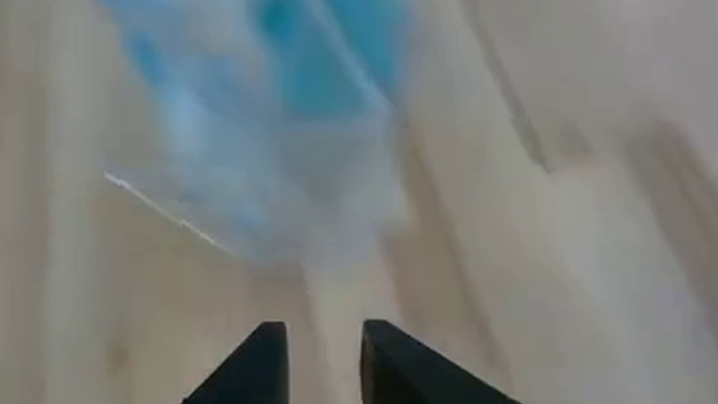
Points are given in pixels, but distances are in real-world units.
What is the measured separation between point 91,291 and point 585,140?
8.29 inches

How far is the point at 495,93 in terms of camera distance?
240 mm

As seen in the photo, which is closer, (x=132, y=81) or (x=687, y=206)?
(x=687, y=206)

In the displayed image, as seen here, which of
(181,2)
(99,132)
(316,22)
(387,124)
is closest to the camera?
(181,2)

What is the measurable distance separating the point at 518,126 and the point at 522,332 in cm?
7.2

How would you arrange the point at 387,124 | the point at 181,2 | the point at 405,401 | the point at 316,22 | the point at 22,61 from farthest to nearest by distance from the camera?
the point at 22,61, the point at 387,124, the point at 316,22, the point at 181,2, the point at 405,401

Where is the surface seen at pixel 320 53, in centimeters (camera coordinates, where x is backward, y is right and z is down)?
(-22.9, -1.4, -5.2)

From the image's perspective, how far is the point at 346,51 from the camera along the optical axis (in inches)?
9.27

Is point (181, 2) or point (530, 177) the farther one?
point (530, 177)

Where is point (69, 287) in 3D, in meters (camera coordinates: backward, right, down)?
(-0.281, -0.135, 0.039)

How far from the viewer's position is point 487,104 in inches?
9.42

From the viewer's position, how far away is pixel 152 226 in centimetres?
27.7

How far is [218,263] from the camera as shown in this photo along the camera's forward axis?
25.5cm

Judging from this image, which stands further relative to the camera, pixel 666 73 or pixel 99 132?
pixel 99 132

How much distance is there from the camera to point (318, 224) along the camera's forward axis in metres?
0.245

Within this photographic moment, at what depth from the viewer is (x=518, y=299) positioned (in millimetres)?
206

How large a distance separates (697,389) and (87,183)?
0.266 m

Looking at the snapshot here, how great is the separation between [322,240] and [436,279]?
4.7cm

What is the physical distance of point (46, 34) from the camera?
37.6 centimetres

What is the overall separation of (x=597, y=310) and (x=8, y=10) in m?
0.402

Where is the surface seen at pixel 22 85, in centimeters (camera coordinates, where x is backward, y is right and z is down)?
(-36.4, -20.1, -7.1)

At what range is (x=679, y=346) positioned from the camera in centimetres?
18.4

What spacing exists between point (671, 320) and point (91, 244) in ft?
0.773
